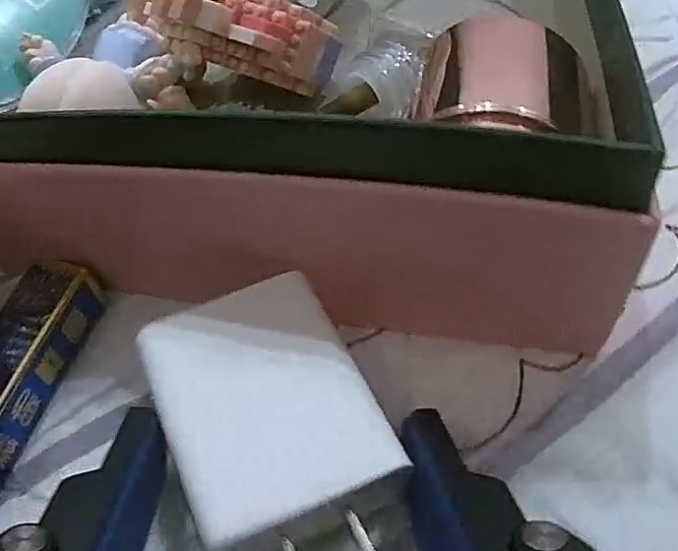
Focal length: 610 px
If I'm looking through this camera, how far away is the point at column 514, row 358?

I'd say 13.2 cm.

Determine the distance from the point at column 99, row 38 to the point at column 358, row 37.

roughly 9.1 cm

Report the depth value at the white charger at pixel column 267, row 397.

That's 11.0 cm.

